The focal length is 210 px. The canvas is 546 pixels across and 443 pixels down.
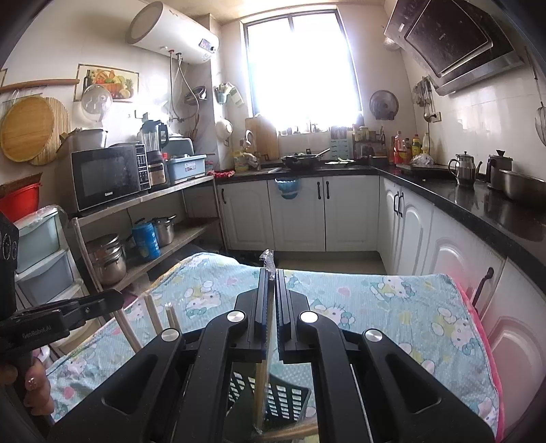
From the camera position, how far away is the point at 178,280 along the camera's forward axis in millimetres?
522

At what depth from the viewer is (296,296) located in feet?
0.31

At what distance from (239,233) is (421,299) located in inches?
59.96

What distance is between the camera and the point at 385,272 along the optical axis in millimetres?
1248

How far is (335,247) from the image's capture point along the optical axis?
61.60 inches

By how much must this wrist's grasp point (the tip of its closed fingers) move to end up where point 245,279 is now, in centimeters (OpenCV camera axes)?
(-6.7, 10.4, 38.7)

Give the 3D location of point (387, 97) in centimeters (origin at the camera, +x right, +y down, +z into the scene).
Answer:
(108.1, -118.3, 146.0)

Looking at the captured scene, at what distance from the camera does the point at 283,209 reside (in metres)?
1.56

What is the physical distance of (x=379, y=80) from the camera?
1.44 metres

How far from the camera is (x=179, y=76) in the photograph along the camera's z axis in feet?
4.61

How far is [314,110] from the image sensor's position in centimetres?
182.8

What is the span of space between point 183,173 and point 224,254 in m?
0.75

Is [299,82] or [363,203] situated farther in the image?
[299,82]

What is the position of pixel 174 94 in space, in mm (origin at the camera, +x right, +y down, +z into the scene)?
(-870, -1164, 1471)

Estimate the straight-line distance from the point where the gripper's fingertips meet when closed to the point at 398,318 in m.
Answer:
0.34

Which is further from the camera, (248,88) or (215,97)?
(248,88)

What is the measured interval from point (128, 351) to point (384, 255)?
4.766 ft

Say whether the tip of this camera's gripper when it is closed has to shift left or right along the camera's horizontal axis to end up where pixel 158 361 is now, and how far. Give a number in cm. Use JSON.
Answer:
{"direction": "left", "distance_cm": 3.8}

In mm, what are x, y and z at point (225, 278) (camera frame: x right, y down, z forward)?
(-120, 143, 528)

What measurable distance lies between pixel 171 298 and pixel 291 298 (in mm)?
469

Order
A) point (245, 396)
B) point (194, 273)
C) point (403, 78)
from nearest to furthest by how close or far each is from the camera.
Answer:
point (245, 396) → point (194, 273) → point (403, 78)

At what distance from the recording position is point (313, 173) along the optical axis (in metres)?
1.42

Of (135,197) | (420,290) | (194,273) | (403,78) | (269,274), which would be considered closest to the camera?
(269,274)

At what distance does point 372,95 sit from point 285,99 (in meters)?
0.88

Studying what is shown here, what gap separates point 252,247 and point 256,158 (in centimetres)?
79.7

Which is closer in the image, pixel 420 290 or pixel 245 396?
pixel 245 396

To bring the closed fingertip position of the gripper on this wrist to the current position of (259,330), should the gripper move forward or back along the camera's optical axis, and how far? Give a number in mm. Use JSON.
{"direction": "back", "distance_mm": 55}
